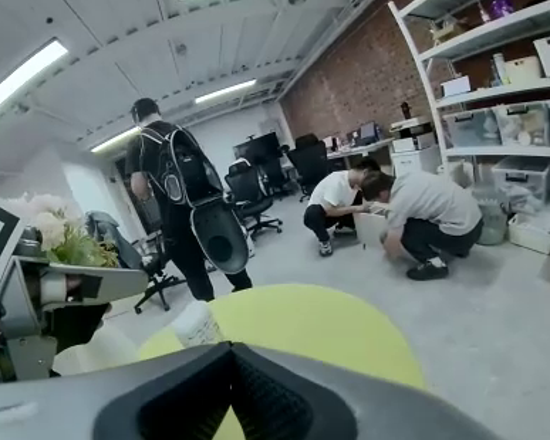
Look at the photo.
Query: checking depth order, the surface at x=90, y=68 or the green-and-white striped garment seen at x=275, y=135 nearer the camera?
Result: There isn't a green-and-white striped garment in this view.
Query: More than 2 ft between the camera and the surface at x=336, y=355? Reply YES or NO.
Result: NO.
Query: I want the one farther from the camera, the surface at x=130, y=102 or the surface at x=425, y=253.
Result: I'd go with the surface at x=130, y=102.
Query: Estimate the distance that separates the surface at x=333, y=63 and the white container seen at x=193, y=325. A rough figure will do.
Result: Somewhere around 14 ft.
